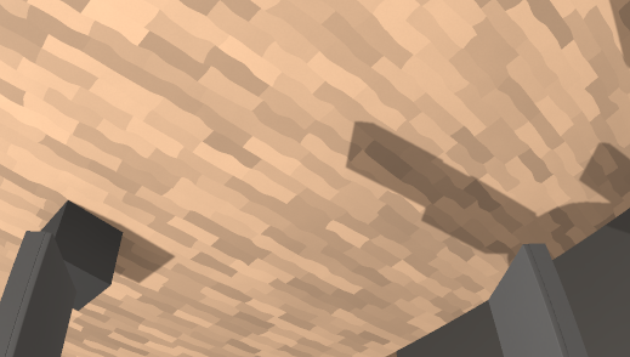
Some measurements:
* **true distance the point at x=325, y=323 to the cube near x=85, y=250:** 0.17 meters.
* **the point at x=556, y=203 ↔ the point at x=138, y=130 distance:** 0.22 meters.
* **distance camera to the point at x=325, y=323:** 0.33 meters.
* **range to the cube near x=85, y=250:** 0.23 meters.
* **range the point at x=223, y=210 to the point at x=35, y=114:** 0.10 meters.
